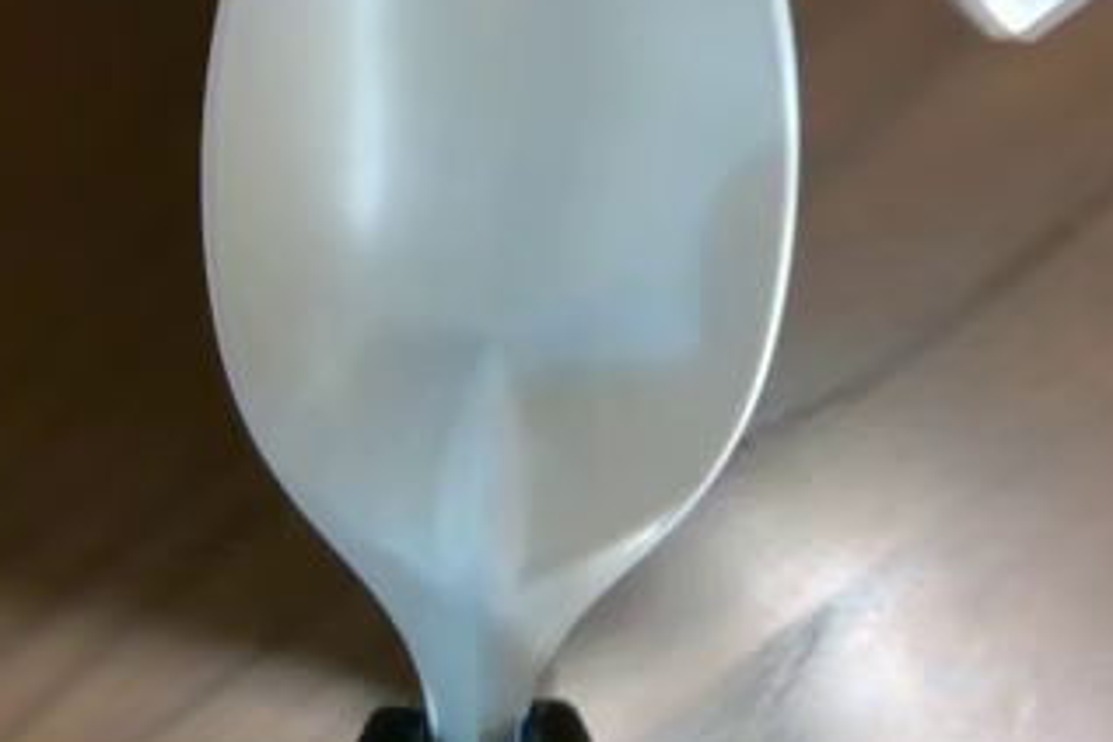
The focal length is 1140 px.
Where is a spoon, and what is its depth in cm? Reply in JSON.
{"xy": [502, 103], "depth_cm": 8.0}
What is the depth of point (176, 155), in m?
0.086
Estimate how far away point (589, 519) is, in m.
0.091
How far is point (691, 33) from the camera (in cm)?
7.9
